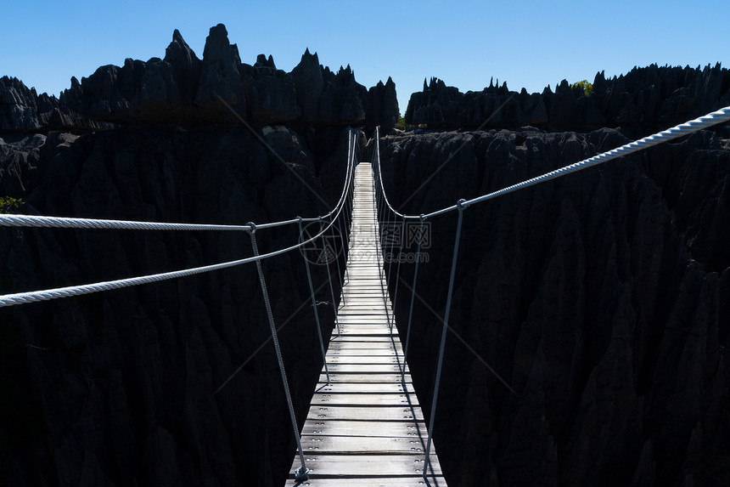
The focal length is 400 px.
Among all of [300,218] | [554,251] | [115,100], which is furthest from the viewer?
[115,100]

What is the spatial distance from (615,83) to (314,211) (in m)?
19.7

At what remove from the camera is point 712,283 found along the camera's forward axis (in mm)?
9547

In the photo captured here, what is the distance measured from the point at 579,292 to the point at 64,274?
15602 mm

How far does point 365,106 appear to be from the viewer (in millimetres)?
22875

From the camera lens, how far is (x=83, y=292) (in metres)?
1.20

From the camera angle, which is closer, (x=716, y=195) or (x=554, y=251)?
(x=554, y=251)

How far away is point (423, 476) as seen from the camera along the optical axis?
6.87 feet

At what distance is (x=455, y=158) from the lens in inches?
482

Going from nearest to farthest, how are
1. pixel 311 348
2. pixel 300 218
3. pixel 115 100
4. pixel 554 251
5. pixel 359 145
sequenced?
pixel 300 218
pixel 554 251
pixel 311 348
pixel 115 100
pixel 359 145

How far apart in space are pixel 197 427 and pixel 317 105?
45.1ft

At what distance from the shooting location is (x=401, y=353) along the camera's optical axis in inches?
137

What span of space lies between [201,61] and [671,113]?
23295mm

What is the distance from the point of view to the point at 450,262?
12.2m

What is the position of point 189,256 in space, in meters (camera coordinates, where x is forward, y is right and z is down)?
(13.32, -5.87, 0.43)

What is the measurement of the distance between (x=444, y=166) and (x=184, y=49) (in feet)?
39.2

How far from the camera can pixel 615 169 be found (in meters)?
11.3

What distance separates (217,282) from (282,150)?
5770mm

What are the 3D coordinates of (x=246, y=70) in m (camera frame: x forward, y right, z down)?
(17.19, -5.12, -7.49)

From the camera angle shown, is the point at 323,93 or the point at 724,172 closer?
the point at 724,172

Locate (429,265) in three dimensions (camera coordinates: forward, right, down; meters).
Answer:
(12.31, 2.01, 0.68)

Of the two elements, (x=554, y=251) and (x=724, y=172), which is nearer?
(x=554, y=251)

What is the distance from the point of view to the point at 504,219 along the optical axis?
1109cm
